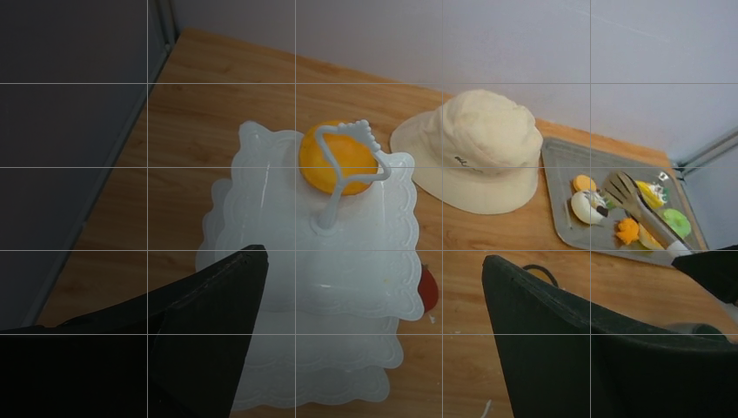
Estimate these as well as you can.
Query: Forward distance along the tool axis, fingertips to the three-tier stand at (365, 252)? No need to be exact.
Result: Approx. 78 millimeters
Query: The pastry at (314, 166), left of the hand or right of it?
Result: Left
